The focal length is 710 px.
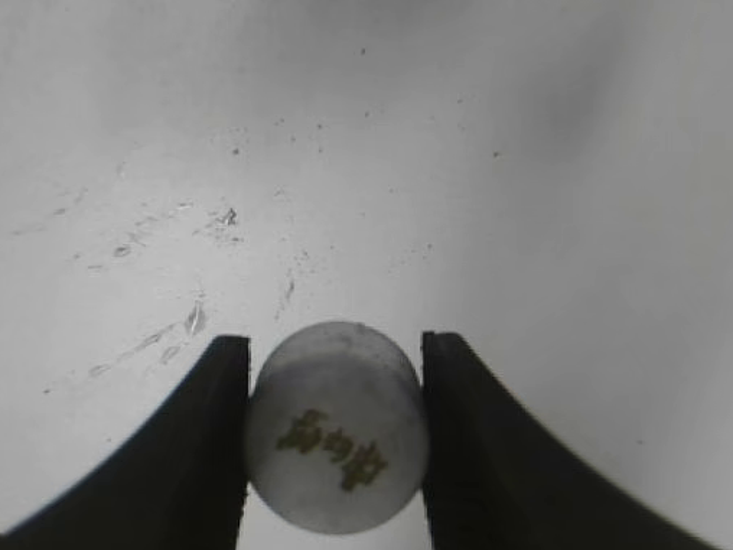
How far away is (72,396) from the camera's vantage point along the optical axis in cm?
22.3

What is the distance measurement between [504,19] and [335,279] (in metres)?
0.090

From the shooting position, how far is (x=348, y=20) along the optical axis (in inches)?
7.60

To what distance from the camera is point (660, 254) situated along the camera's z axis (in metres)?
0.227

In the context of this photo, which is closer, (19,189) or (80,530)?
(80,530)

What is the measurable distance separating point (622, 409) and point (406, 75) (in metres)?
0.135

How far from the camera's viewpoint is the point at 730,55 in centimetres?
20.8

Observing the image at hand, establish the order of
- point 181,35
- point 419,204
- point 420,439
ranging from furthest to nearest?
point 419,204 → point 181,35 → point 420,439

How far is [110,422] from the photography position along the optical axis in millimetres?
227

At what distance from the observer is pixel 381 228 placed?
0.703 ft

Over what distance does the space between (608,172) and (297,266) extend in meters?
0.098

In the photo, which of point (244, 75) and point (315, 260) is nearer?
point (244, 75)

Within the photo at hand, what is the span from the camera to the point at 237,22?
190 millimetres

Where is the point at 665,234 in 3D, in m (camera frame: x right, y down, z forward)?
(0.093, -0.013, 0.225)

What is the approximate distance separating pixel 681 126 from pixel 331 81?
10.5cm

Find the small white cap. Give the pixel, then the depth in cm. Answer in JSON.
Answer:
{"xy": [335, 446], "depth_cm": 10.7}

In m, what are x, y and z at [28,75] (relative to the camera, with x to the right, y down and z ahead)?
(-0.092, -0.054, 0.189)

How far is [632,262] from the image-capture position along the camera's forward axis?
227 millimetres
